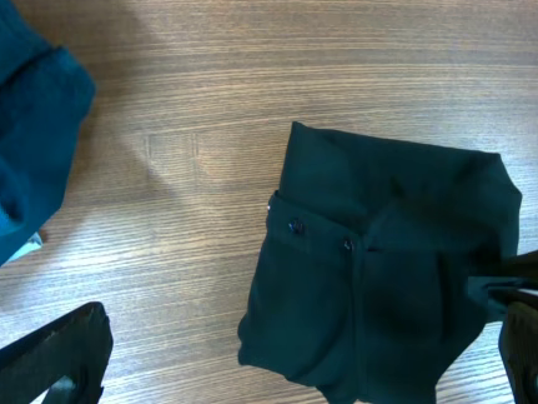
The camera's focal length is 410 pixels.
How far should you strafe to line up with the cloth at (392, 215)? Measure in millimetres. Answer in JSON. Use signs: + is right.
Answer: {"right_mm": 56}
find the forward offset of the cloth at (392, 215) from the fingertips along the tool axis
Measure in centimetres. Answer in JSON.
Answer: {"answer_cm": 16.3}
